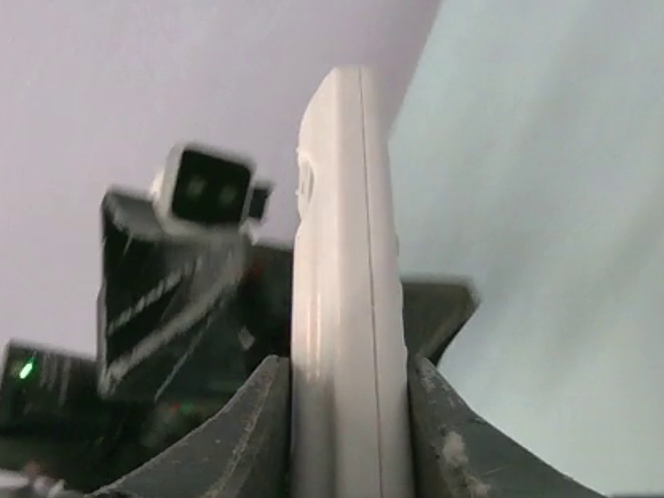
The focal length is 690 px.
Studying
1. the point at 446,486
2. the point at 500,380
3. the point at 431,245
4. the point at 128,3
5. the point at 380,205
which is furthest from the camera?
the point at 128,3

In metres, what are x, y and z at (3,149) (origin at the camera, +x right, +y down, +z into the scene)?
(-0.299, -0.090, 0.640)

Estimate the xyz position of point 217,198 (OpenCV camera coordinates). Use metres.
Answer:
(-0.059, -0.025, 0.360)

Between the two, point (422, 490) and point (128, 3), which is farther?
point (128, 3)

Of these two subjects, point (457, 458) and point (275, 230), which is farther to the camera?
point (275, 230)

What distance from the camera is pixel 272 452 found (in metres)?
0.10

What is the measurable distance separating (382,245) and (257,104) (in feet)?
2.02

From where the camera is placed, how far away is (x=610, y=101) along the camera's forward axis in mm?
468

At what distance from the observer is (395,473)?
4.46 inches

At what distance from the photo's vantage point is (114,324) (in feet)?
0.87

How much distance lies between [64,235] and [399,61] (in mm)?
409

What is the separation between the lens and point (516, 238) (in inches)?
19.86

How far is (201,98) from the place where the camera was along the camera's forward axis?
708 millimetres

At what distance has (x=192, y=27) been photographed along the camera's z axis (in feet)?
2.27

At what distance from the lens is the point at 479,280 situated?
1.722 feet

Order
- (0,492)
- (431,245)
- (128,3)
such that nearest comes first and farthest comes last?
(0,492)
(431,245)
(128,3)

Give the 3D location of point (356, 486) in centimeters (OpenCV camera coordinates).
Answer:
(0.4, 4.0, 11.2)

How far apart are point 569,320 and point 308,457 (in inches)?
13.97

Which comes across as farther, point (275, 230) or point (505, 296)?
point (275, 230)

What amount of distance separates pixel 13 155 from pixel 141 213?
0.41m

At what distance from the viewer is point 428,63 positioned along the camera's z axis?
0.70 metres

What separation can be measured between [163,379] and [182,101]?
50.2cm

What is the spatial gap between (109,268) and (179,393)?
0.06 meters
